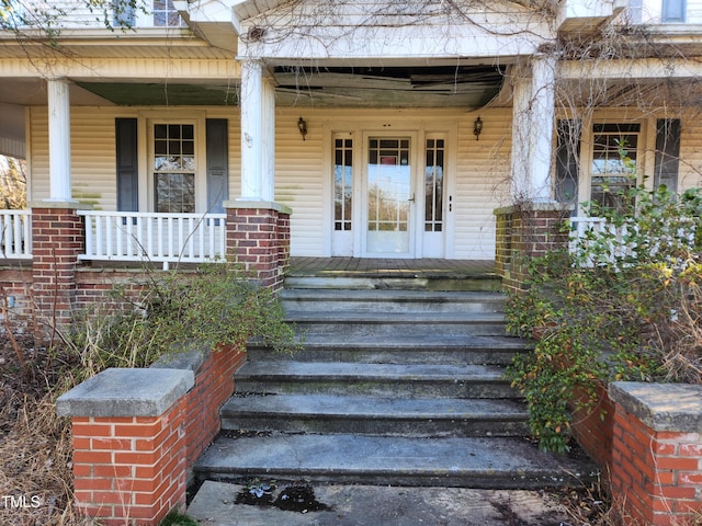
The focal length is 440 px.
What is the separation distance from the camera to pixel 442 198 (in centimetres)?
689

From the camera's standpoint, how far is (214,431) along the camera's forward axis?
2963 millimetres

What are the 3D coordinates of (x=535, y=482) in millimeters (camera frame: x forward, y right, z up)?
(2543, 1077, -1282)

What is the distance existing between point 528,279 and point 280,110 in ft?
15.7

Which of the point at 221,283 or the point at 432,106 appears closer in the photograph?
the point at 221,283

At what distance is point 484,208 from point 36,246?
19.3 feet

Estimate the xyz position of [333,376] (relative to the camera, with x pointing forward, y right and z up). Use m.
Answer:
(3.32, -0.13, -0.86)

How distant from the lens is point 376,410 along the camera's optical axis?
3.06 meters

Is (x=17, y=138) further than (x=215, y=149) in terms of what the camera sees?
Yes

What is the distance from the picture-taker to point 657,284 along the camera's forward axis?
253 centimetres

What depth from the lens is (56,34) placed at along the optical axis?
447 centimetres

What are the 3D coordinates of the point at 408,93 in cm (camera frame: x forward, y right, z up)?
(584, 77, 227)

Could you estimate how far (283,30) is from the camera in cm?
417

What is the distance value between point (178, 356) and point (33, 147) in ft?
20.5

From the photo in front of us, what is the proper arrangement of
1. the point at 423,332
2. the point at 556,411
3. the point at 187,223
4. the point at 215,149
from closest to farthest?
the point at 556,411 → the point at 423,332 → the point at 187,223 → the point at 215,149

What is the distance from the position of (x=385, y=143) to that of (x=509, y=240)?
3167mm

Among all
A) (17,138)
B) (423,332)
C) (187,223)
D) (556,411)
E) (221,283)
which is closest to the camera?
(556,411)

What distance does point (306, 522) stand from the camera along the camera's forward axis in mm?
2234

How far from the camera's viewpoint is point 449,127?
22.2 ft

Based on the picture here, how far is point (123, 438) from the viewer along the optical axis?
1.96 metres

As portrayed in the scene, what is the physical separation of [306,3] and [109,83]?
2.98 meters

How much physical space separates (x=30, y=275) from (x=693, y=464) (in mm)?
5995

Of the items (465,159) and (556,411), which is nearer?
(556,411)
